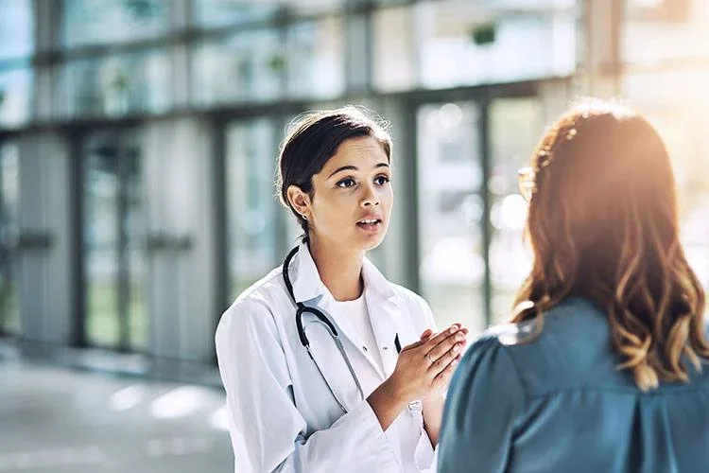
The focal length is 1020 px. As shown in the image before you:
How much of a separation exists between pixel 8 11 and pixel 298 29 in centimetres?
464

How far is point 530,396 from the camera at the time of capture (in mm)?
1317

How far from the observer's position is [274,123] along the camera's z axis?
9453mm

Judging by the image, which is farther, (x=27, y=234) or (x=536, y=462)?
(x=27, y=234)

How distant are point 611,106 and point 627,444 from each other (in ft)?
1.51

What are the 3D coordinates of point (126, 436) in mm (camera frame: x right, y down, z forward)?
(-1623, 1421, 7273)

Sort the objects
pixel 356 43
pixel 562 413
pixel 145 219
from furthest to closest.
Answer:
1. pixel 145 219
2. pixel 356 43
3. pixel 562 413

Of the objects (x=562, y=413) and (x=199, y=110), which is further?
(x=199, y=110)

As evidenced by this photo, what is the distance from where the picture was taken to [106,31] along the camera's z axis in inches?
428

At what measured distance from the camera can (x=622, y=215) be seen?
1.37 meters

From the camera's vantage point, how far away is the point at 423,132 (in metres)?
8.32

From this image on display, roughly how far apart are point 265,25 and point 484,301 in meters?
3.37

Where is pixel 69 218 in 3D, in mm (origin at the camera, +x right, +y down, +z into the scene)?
(-3207, -197, 11516)

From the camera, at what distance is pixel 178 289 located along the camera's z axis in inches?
392

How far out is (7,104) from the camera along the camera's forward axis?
12.1m

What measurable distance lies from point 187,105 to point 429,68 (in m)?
2.82

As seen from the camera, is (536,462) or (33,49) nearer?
(536,462)

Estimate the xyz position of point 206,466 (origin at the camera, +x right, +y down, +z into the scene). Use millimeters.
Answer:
(-910, 1416, 6293)

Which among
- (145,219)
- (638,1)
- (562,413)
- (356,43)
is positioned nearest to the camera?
(562,413)

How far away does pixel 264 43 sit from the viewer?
30.9ft

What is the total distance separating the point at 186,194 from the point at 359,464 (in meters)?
8.33

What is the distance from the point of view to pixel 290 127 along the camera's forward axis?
2.11 m

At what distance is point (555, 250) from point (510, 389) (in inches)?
8.0
